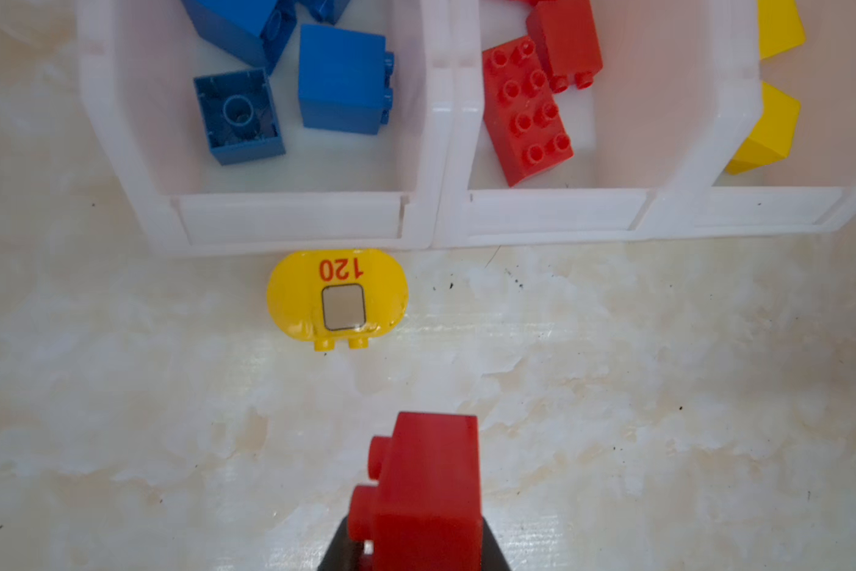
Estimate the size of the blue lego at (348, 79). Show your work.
Actual span ≈ 4.0 cm
Edge pixels: (299, 77), (389, 82)
Apparent span = √((389 − 299)² + (82 − 77)²) = 90 px
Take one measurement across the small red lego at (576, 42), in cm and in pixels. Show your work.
Actual span ≈ 3.5 cm
Edge pixels: (537, 50), (598, 38)
Apparent span = √((598 − 537)² + (50 − 38)²) = 62 px
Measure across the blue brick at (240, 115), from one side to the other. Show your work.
Actual span ≈ 3.2 cm
Edge pixels: (205, 124), (274, 108)
Apparent span = √((274 − 205)² + (124 − 108)²) = 71 px
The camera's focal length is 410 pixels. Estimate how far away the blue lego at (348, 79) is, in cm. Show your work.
Distance from the camera = focal length × actual span ÷ apparent span = 410 × 4.0 ÷ 90 = 18.2 cm
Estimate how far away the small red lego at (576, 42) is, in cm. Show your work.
Distance from the camera = focal length × actual span ÷ apparent span = 410 × 3.5 ÷ 62 = 23.1 cm
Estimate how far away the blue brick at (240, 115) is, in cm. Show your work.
Distance from the camera = focal length × actual span ÷ apparent span = 410 × 3.2 ÷ 71 = 18.5 cm
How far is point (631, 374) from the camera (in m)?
0.247
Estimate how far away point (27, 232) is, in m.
0.192
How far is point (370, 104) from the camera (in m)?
0.187
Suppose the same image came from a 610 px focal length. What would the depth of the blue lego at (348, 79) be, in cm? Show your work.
Distance from the camera = focal length × actual span ÷ apparent span = 610 × 4.0 ÷ 90 = 27.1 cm
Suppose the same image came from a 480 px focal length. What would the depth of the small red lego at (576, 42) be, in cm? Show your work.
Distance from the camera = focal length × actual span ÷ apparent span = 480 × 3.5 ÷ 62 = 27.1 cm
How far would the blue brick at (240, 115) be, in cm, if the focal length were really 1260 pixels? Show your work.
Distance from the camera = focal length × actual span ÷ apparent span = 1260 × 3.2 ÷ 71 = 56.8 cm
